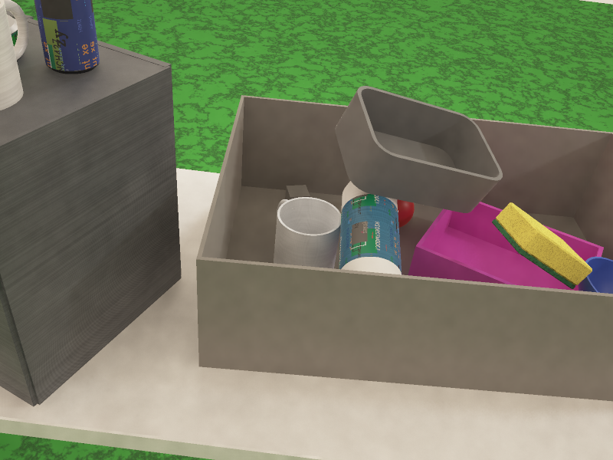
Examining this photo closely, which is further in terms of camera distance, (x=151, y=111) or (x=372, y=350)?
(x=372, y=350)

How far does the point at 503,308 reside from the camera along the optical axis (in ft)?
2.063

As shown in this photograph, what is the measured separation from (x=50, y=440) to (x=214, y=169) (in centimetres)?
121.1

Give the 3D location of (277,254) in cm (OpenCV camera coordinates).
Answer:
(-4.0, 3.3, 80.8)

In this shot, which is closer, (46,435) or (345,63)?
(46,435)

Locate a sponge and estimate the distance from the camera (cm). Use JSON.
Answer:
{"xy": [541, 246], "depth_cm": 67.4}

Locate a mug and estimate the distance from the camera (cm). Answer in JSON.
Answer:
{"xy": [306, 222], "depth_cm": 85.1}

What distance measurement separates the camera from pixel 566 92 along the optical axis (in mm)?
3233

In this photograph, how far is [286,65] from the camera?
3.157 metres

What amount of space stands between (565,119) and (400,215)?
239.1 cm

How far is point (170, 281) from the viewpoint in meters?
0.797

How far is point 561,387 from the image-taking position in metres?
0.706

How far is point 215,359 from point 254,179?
39.5 cm

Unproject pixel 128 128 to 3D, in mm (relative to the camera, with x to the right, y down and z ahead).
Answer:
(-185, -106, 607)

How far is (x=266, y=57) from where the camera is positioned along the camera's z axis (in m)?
3.226

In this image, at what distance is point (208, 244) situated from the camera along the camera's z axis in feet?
2.113

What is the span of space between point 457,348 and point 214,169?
1.717 metres

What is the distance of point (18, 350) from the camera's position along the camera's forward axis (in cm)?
58.4

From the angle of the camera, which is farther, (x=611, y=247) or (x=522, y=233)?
(x=611, y=247)
